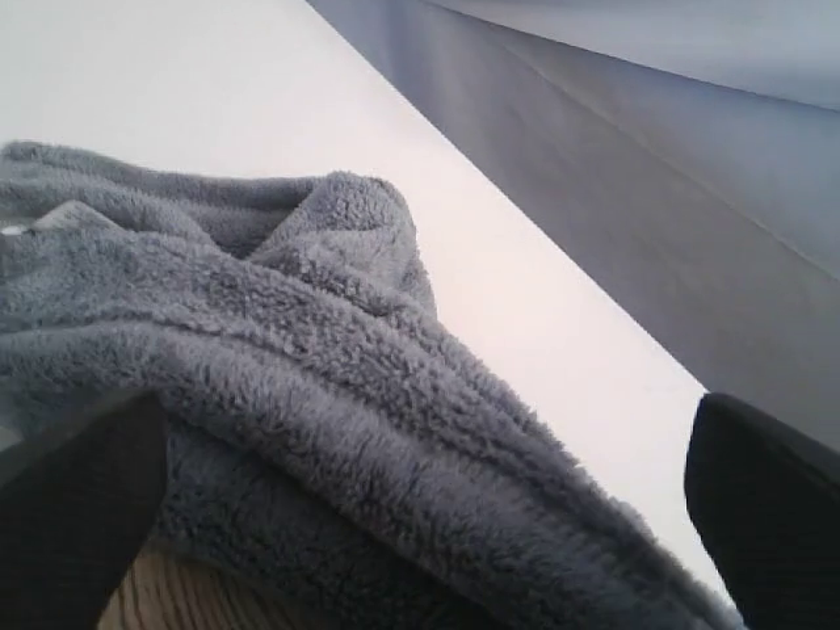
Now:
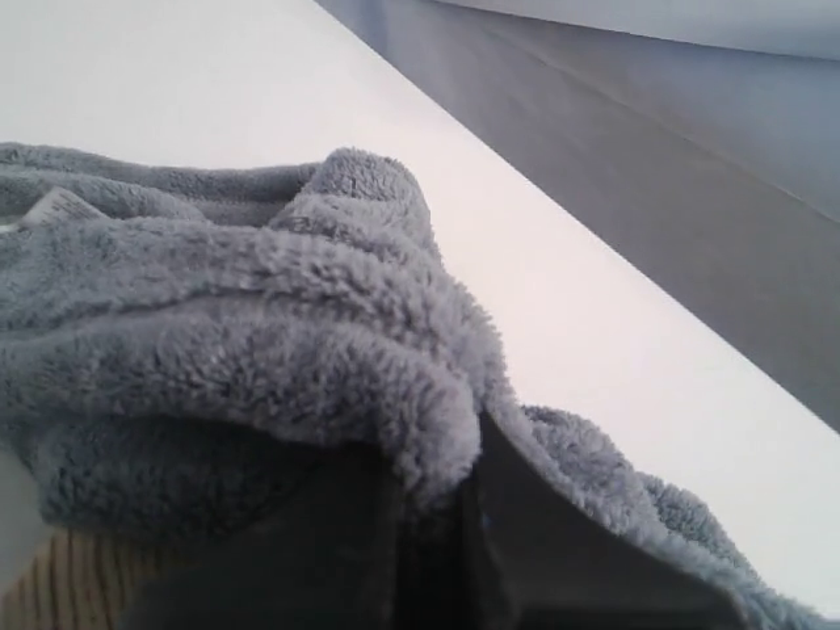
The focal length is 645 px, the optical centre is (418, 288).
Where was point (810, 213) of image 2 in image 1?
[782, 248]
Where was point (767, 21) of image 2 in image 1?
[756, 62]
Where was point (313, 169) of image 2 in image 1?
[310, 185]
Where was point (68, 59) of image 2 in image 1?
[84, 60]
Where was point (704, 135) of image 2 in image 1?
[688, 165]
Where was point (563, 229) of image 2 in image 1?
[541, 258]
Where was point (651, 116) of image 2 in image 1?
[640, 141]
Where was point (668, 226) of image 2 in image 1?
[648, 248]
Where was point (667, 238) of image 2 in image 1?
[646, 259]
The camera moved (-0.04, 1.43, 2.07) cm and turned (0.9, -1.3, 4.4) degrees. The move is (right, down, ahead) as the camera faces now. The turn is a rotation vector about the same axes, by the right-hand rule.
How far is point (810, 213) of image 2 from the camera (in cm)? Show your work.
Match in image 1: (782, 248)
Lens distortion: small
Without the rotation = (782, 248) rotated by (-0.9, 1.3, -4.4) degrees = (797, 229)
Disparity in y = 229 - 213 = 16 px
Pixels from centre = 229 - 288 = -59 px
Depth = (focal length * move down - pixels from centre * move ahead) / disparity = (645 * 1.43 - (-59) * 2.07) / 16 = (922.35 - (-122.13)) / 16 = 1044.48 / 16 = 65.3 cm
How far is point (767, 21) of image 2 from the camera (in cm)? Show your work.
Match in image 1: (756, 62)
Lens distortion: small
Without the rotation = (756, 62) rotated by (-0.9, 1.3, -4.4) degrees = (755, 45)
Disparity in y = 45 - 21 = 24 px
Pixels from centre = 45 - 288 = -243 px
Depth = (focal length * move down - pixels from centre * move ahead) / disparity = (645 * 1.43 - (-243) * 2.07) / 24 = (922.35 - (-503.01)) / 24 = 1425.36 / 24 = 59.4 cm
